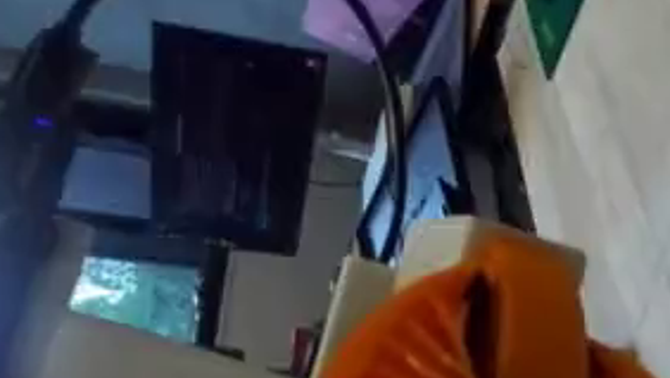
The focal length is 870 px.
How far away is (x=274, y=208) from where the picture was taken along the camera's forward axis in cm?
202.2

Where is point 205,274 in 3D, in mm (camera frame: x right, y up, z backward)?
(-465, -322, -3354)

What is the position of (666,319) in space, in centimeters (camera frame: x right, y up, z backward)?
(17.0, -6.7, -42.4)

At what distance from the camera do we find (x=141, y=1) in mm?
3096

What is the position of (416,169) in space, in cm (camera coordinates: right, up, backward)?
(8.5, 2.0, -90.3)

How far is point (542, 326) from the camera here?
0.576 feet

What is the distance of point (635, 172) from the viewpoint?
19.55 inches

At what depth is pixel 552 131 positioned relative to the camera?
661 mm

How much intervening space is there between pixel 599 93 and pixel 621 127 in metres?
0.054

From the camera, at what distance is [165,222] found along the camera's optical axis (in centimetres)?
210.5

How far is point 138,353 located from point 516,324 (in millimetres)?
158

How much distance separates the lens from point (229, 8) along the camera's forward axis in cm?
310.3

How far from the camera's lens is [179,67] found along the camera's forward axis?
1913mm

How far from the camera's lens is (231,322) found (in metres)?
3.192
